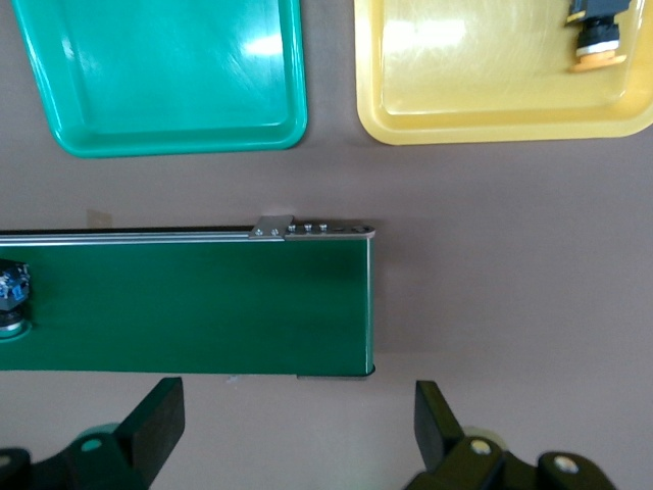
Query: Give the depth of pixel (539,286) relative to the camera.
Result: The depth is 43.0cm.
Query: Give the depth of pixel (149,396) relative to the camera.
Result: The depth is 13.2cm.
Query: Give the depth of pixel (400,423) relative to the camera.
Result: The depth is 51.7cm.
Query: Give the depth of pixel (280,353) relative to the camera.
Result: The depth is 40.4cm.
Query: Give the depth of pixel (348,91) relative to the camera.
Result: The depth is 37.2cm.
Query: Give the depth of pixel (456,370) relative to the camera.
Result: The depth is 47.9cm.
